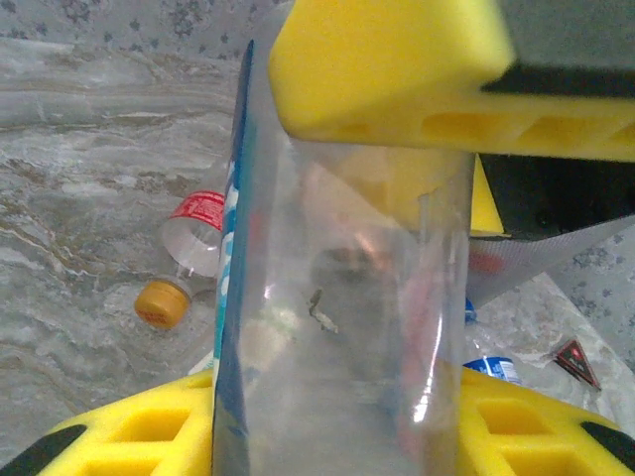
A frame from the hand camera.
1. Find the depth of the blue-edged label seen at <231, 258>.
6.5cm.
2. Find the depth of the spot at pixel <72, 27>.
41.4cm.
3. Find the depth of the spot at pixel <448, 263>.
6.3cm.
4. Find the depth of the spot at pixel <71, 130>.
33.7cm.
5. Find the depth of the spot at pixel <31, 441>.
20.5cm.
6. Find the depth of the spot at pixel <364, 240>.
6.0cm.
